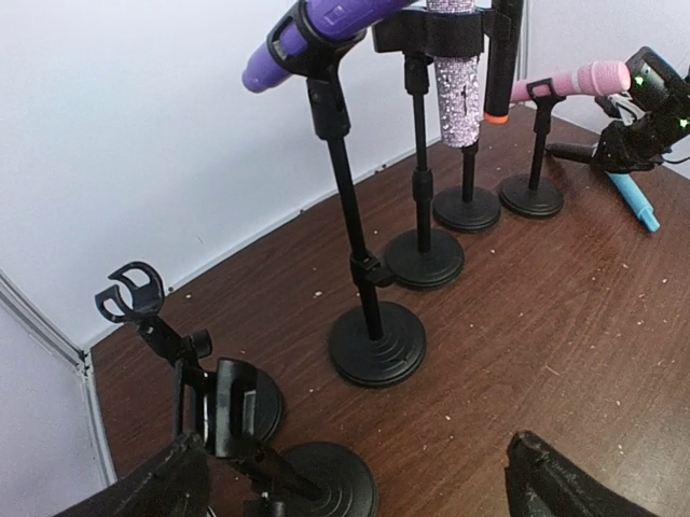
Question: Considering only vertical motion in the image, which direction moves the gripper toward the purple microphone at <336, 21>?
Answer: Up

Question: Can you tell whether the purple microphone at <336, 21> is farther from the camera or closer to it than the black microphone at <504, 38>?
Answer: Closer

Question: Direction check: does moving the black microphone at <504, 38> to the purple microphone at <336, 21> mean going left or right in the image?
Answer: Left

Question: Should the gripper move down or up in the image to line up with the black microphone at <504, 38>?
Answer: Up

